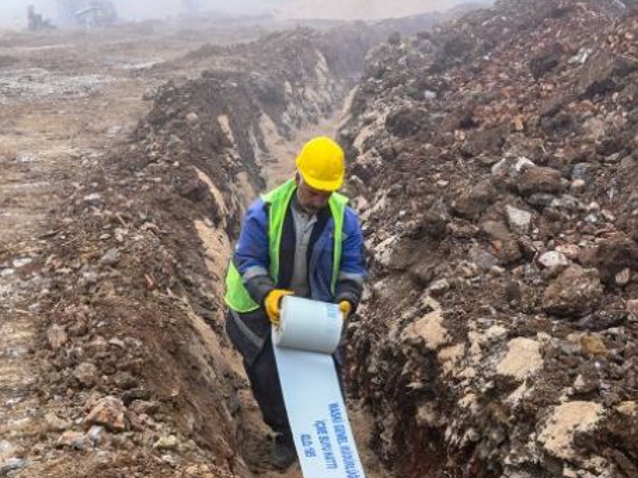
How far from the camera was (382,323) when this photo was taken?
218 inches

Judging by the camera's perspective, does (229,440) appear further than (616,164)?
No

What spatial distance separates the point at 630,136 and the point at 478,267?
5.91 ft

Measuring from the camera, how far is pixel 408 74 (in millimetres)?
11875

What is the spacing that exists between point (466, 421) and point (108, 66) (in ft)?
39.5

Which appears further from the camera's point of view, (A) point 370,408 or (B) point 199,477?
(A) point 370,408

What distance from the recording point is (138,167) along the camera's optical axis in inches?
300

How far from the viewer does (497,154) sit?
6819 mm

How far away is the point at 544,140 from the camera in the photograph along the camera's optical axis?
6724mm

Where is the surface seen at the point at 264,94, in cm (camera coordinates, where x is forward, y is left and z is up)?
(1321, 88, 232)

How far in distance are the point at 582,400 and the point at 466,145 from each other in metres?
3.82

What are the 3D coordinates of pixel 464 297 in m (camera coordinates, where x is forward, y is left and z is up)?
(4.97, -0.87, -0.35)

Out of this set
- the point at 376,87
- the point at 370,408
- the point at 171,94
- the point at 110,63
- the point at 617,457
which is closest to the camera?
the point at 617,457

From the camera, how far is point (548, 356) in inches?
161

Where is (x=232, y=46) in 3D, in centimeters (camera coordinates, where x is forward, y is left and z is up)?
(1748, 185, 408)

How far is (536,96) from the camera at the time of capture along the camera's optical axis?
8153 mm

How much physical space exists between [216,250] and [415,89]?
478 cm

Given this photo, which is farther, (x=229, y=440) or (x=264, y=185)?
(x=264, y=185)

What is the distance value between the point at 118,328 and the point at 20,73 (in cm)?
1036

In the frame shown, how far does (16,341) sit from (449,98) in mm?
6674

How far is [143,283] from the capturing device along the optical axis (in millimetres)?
5090

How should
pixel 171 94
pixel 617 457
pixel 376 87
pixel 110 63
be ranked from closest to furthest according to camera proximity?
pixel 617 457 < pixel 171 94 < pixel 376 87 < pixel 110 63

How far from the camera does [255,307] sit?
14.3 ft
